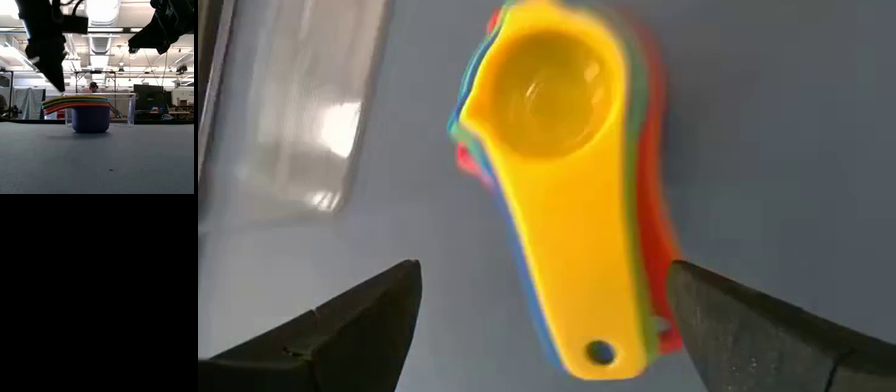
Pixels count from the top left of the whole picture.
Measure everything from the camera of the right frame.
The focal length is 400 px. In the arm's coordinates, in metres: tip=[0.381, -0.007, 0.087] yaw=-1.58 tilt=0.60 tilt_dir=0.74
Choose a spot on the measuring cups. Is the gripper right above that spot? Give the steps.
Measuring cups: pixel (561, 168)
Going straight down, the gripper lands at: (574, 270)
Gap right in the picture ~ -0.002 m
Gap up in the picture ~ 0.034 m
Picture right, in the arm's axes = (cos(yaw), sin(yaw)) = (cos(-1.58), sin(-1.58)) = (-0.009, -1.000)
Picture up, in the arm's axes = (-sin(yaw), cos(yaw)) = (1.000, -0.009)
Move = gap right * picture right + gap up * picture up = -0.002 * (-0.009, -1.000) + 0.034 * (1.000, -0.009) = (0.034, 0.002) m
Goal = tip + move = (0.381, -0.007) + (0.034, 0.002) = (0.415, -0.005) m
Length of the move = sqrt(0.034**2 + 0.002**2) = 0.034 m
Lined up (within 0.02 m)? 0.034 >= 0.02, so no
